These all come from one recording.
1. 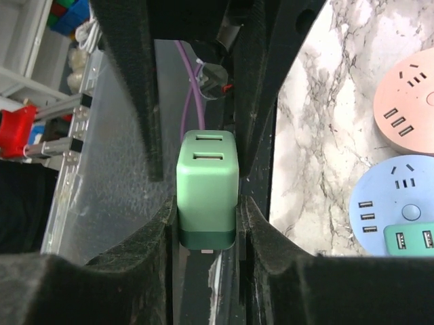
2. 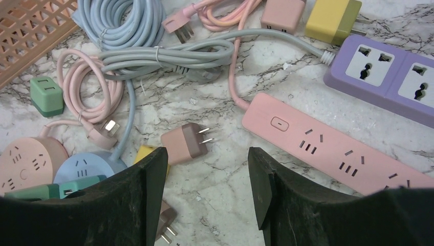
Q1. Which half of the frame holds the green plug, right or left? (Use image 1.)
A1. Right.

